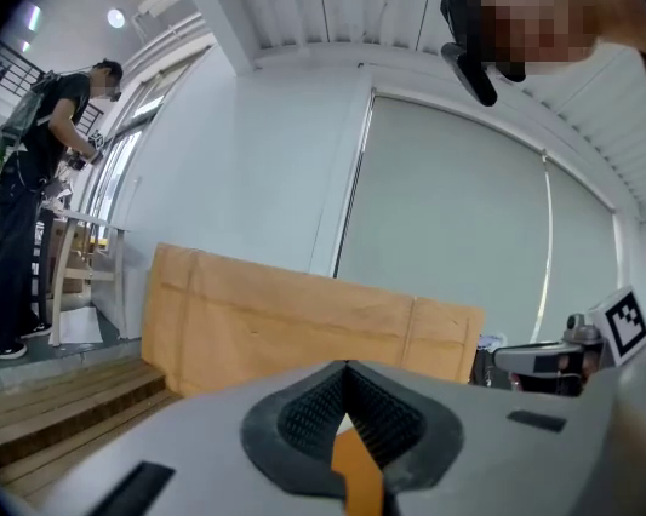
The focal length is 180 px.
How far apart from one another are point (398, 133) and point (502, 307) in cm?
145.4

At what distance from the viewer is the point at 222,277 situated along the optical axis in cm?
93.1

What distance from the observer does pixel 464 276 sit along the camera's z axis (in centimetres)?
95.5

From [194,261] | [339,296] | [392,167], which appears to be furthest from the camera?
[392,167]

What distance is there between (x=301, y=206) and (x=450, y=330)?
101.2cm

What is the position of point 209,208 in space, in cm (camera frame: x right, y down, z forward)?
(-74.0, -32.1, 108.6)

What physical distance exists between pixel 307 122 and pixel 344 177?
0.515 metres

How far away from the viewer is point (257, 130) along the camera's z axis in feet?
3.677

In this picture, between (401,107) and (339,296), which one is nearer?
(339,296)

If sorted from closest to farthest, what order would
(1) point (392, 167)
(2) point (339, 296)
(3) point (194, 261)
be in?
1. (2) point (339, 296)
2. (3) point (194, 261)
3. (1) point (392, 167)

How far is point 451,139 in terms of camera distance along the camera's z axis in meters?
1.067

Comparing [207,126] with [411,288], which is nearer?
[411,288]

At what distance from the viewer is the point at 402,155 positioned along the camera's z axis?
43.44 inches

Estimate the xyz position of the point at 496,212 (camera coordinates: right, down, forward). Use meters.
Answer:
(1.225, -0.346, 0.960)

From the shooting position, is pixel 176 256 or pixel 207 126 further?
pixel 207 126

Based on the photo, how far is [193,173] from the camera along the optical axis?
116.3 cm

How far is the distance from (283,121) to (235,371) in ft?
5.152

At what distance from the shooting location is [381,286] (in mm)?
1025

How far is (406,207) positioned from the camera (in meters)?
1.057

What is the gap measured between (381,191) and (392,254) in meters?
0.412

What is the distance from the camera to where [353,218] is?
1.096m

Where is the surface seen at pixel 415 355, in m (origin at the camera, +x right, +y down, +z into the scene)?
(0.439, 0.474, 0.745)

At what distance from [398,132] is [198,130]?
5.316 ft
